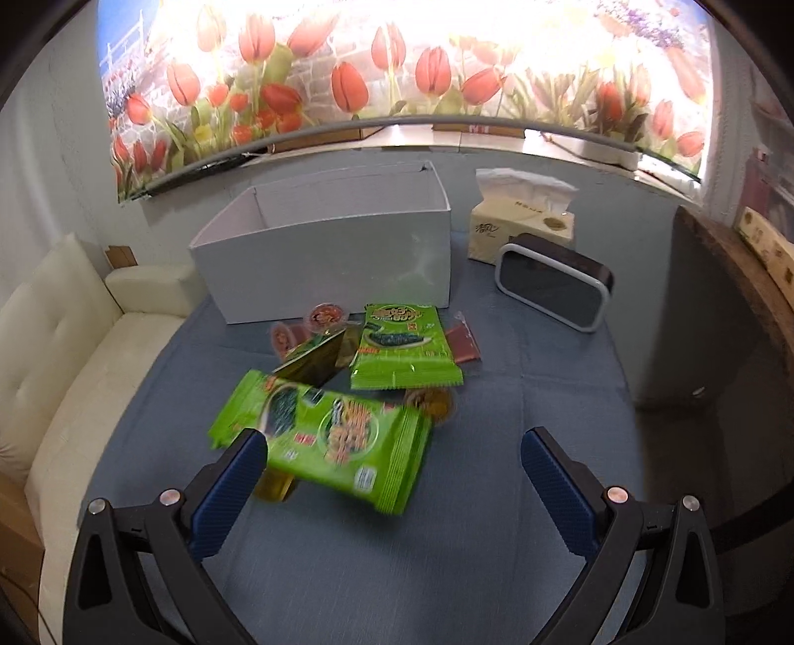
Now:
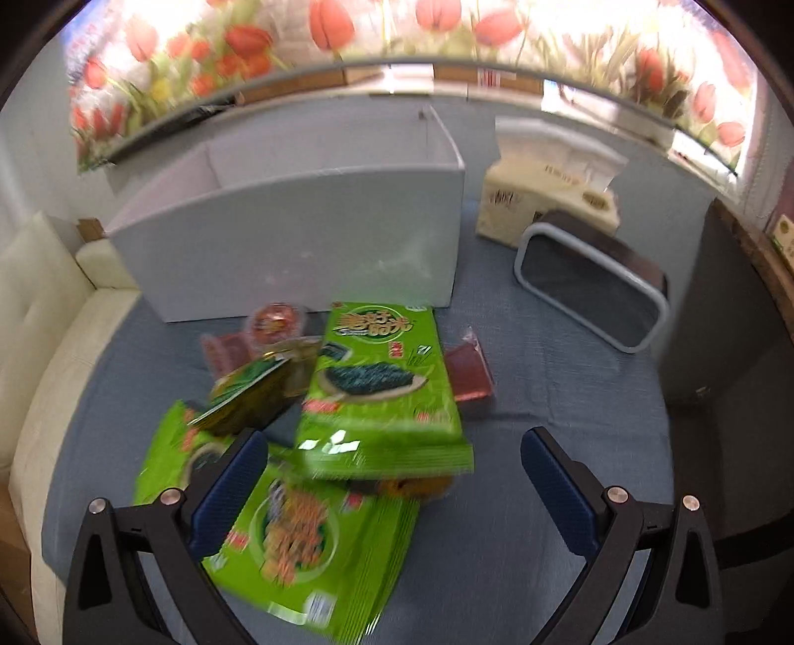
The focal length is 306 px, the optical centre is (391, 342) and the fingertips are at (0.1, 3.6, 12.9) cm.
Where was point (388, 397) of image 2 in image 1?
[408, 347]
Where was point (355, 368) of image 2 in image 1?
[386, 335]
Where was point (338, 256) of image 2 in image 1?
[370, 271]
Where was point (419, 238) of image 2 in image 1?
[423, 258]
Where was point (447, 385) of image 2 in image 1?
[446, 344]
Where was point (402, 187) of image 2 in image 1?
[411, 225]
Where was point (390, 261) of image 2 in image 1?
[404, 274]
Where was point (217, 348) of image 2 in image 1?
[285, 331]
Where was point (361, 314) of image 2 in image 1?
[387, 309]
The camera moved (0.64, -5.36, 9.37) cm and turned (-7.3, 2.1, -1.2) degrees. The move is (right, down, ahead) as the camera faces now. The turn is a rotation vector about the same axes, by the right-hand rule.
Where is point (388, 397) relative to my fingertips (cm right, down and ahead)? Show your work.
Same point in image 1: (408, 347)
Lens distortion: small
Corrected for the turn = (408, 347) rotated by (7.3, -2.1, 1.2) degrees = (397, 308)
Shift in y = 308 - 397 = -89 px
Pixels from centre = 308 - 342 = -34 px
Depth = (focal length * move down - pixels from centre * move ahead) / shift = (306 * (-5.36) - (-34) * 9.37) / (-89) = (-1640.16 - (-318.58)) / (-89) = -1321.58 / (-89) = 14.8 cm
Right of the camera = (x - centre x) * depth / focal length = (388 - 391) * 14.8 / 306 = -0.1 cm
Down from the camera = (y - centre y) * depth / focal length = (397 - 342) * 14.8 / 306 = 2.7 cm
Offset = (right, down, depth) - fingertips = (-0.1, 2.7, 14.8) - (0.1, 3.6, 12.9) = (-0.2, -0.9, 1.9) cm
Between the fingers? no
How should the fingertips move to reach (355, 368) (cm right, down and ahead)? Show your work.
Same point in image 1: (386, 335)
Lens distortion: small
Corrected for the turn = (386, 335) rotated by (7.3, -2.1, 1.2) degrees = (375, 295)
Shift in y = 295 - 368 = -73 px
Pixels from centre = 295 - 342 = -47 px
Depth = (focal length * move down - pixels from centre * move ahead) / shift = (306 * (-5.36) - (-47) * 9.37) / (-73) = (-1640.16 - (-440.39)) / (-73) = -1199.77 / (-73) = 16.4 cm
Right of the camera = (x - centre x) * depth / focal length = (355 - 391) * 16.4 / 306 = -1.9 cm
Down from the camera = (y - centre y) * depth / focal length = (368 - 342) * 16.4 / 306 = 1.4 cm
Offset = (right, down, depth) - fingertips = (-1.9, 1.4, 16.4) - (0.1, 3.6, 12.9) = (-2.0, -2.2, 3.5) cm
Between the fingers? no
